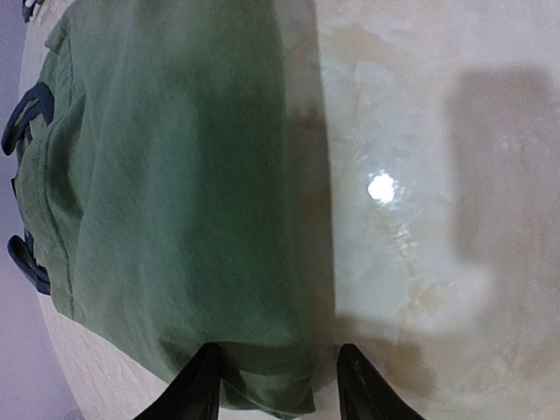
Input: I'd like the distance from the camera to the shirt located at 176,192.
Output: 3.2 in.
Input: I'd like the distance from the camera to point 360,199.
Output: 3.4 in.
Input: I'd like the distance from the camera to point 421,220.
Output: 3.1 in.
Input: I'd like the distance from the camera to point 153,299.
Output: 4.0 in.
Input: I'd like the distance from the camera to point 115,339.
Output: 5.9 in.
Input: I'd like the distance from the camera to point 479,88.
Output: 2.6 in.
